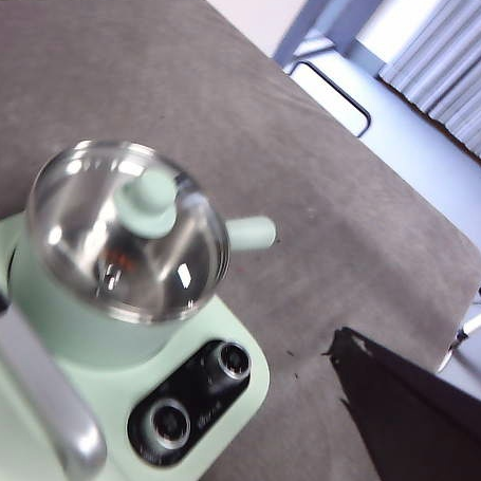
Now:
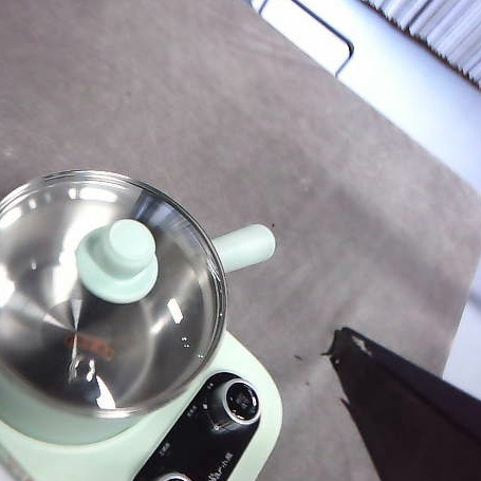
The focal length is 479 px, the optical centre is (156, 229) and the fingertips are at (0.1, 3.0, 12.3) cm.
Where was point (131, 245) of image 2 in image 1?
[158, 189]
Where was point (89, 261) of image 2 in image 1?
[122, 202]
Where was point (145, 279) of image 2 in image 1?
[165, 221]
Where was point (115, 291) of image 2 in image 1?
[140, 225]
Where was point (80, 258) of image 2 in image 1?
[116, 200]
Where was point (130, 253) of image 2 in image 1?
[157, 195]
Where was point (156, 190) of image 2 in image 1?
[181, 168]
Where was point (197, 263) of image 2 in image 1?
[206, 230]
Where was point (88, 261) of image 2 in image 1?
[121, 202]
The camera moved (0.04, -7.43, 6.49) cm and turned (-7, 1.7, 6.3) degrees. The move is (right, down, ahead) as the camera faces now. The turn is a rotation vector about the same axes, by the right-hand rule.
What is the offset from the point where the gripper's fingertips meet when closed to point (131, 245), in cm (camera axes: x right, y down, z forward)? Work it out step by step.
In image 1: (158, 189)
Lens distortion: small
Corrected for the turn = (158, 189) rotated by (7, -1.7, -6.3) degrees = (136, 130)
Disparity in y = 130 - 245 = -115 px
Pixels from centre = 130 - 229 = -99 px
Depth = (focal length · move down - pixels from centre · move ahead) / disparity = (479 · (-7.43) - (-99) · 6.49) / (-115) = (-3558.97 - (-642.51)) / (-115) = -2916.46 / (-115) = 25.4 cm
Right of the camera = (x - centre x) · depth / focal length = (131 - 156) · 25.4 / 479 = -1.3 cm
Down from the camera = (y - centre y) · depth / focal length = (245 - 229) · 25.4 / 479 = 0.8 cm
Offset = (right, down, depth) - fingertips = (-1.3, 0.8, 25.4) - (0.1, 3.0, 12.3) = (-1.4, -2.2, 13.1) cm
Would closing now pinch that exact spot? no
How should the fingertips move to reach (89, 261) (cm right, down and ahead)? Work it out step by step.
In image 1: (122, 202)
Lens distortion: small
Corrected for the turn = (122, 202) rotated by (7, -1.7, -6.3) degrees = (101, 147)
Disparity in y = 147 - 261 = -114 px
Pixels from centre = 147 - 229 = -82 px
Depth = (focal length · move down - pixels from centre · move ahead) / disparity = (479 · (-7.43) - (-82) · 6.49) / (-114) = (-3558.97 - (-532.18)) / (-114) = -3026.79 / (-114) = 26.6 cm
Right of the camera = (x - centre x) · depth / focal length = (89 - 156) · 26.6 / 479 = -3.7 cm
Down from the camera = (y - centre y) · depth / focal length = (261 - 229) · 26.6 / 479 = 1.8 cm
Offset = (right, down, depth) - fingertips = (-3.7, 1.8, 26.6) - (0.1, 3.0, 12.3) = (-3.8, -1.2, 14.3) cm
Would closing now pinch that exact spot? no
